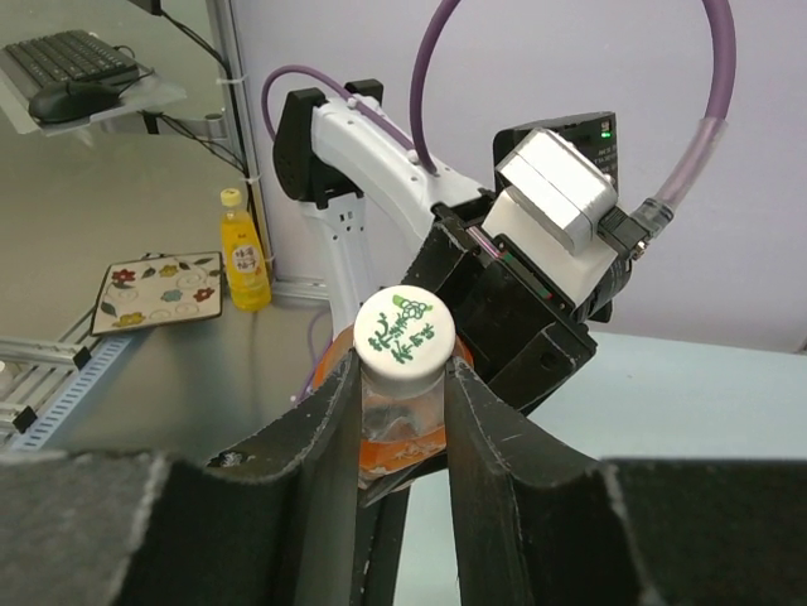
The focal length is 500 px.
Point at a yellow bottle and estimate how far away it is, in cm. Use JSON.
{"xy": [250, 291], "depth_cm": 85.4}
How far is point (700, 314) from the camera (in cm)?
88.9
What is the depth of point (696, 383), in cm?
78.6
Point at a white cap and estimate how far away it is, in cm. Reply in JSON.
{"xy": [405, 335], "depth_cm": 14.5}
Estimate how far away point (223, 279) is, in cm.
95.1
